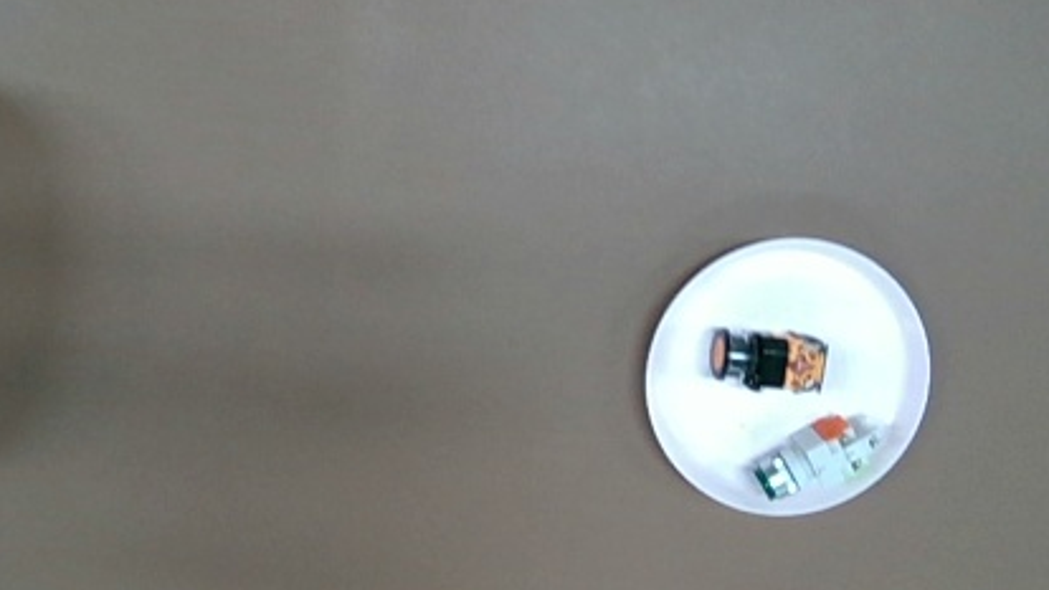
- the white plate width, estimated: 7 inches.
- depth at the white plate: 25 inches.
